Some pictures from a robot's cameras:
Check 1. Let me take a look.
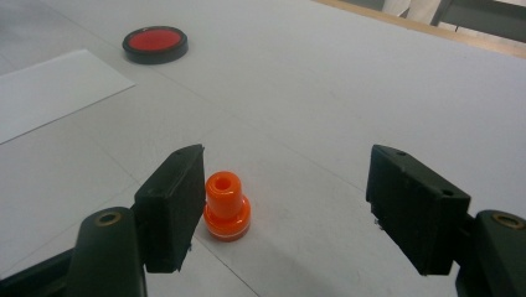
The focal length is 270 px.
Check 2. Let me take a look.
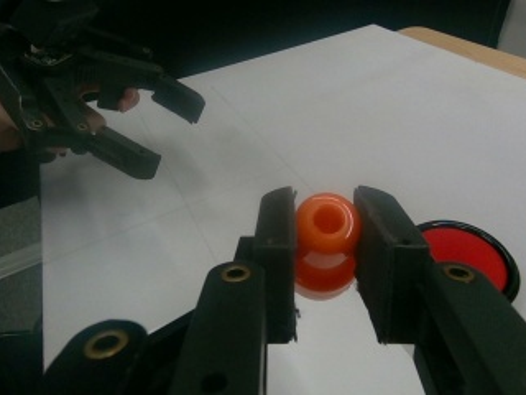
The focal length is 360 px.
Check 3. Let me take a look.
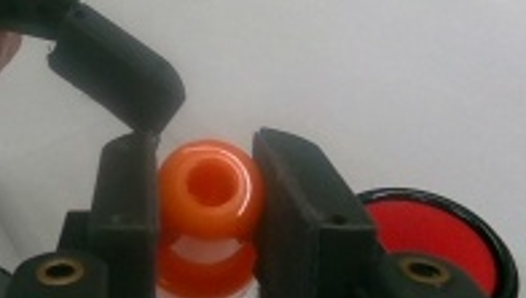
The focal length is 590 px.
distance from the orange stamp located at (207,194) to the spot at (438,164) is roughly 7.9 in
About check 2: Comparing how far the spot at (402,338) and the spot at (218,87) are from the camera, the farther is the spot at (218,87).
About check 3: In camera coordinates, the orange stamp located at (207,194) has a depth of 3.8 in.
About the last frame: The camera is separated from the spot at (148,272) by 2.9 in.
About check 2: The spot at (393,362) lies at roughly 7.0 in from the camera.
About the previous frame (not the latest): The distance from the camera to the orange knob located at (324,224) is 3.8 in.
